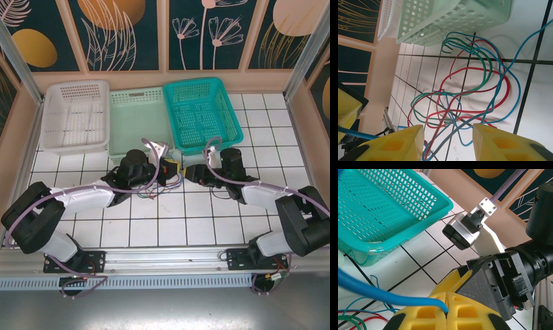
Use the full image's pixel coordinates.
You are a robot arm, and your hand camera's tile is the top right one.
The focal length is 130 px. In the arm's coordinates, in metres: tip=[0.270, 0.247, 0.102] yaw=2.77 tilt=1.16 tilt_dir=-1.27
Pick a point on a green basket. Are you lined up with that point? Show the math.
Green basket: pixel (449, 16)
Where the gripper would land if it went straight down: (517, 128)
Offset right in the image ≈ -0.019 m
Offset up in the image ≈ 0.130 m
Image right, in the arm's axes = (cos(yaw), sin(yaw)) = (cos(2.77), sin(2.77)) = (-0.932, 0.363)
Image up, in the arm's axes = (-sin(yaw), cos(yaw)) = (-0.363, -0.932)
Move = offset right · image right + offset up · image up = -0.019 · (-0.932, 0.363) + 0.130 · (-0.363, -0.932) = (-0.029, -0.128) m
Goal = tip + move = (0.270, 0.247) + (-0.029, -0.128) = (0.241, 0.119) m
Length of the move = √((-0.029)² + (-0.128)²) = 0.131 m
Lined up (within 0.02 m)? 0.131 ≥ 0.02, so no
